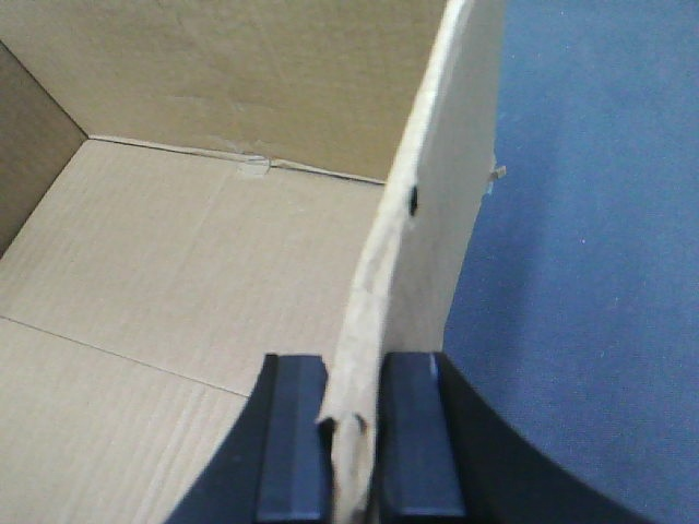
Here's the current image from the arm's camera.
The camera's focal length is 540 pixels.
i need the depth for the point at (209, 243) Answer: about 34.4 cm
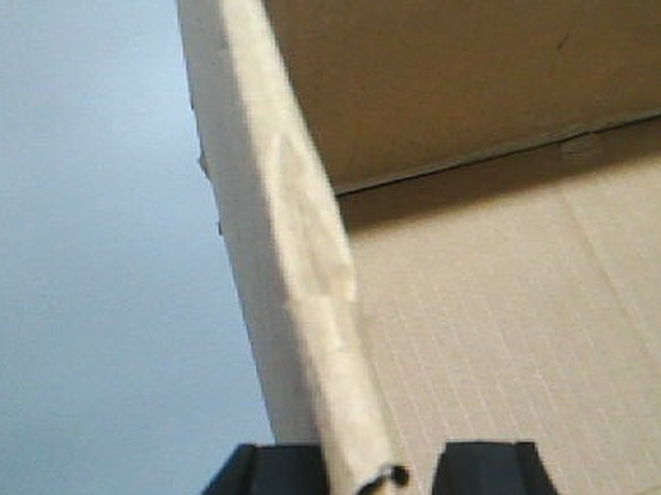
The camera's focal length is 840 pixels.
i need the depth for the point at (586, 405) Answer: about 30.4 cm
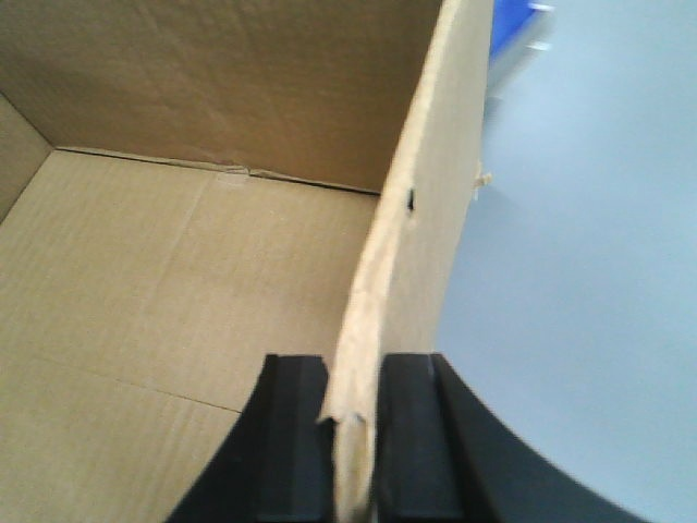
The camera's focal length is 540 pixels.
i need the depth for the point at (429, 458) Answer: about 8.0 cm
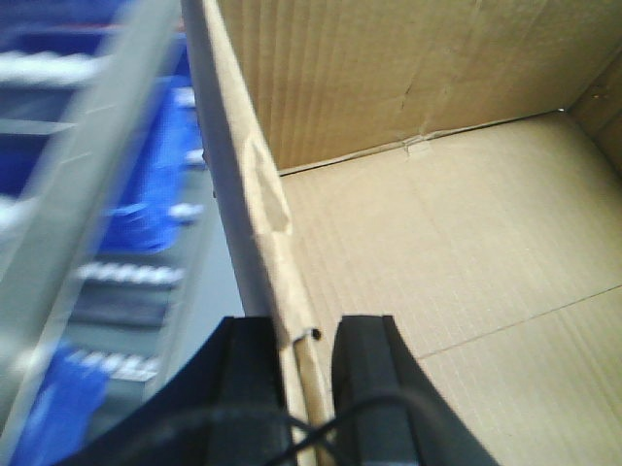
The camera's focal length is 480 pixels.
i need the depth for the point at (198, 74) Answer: about 13.4 cm
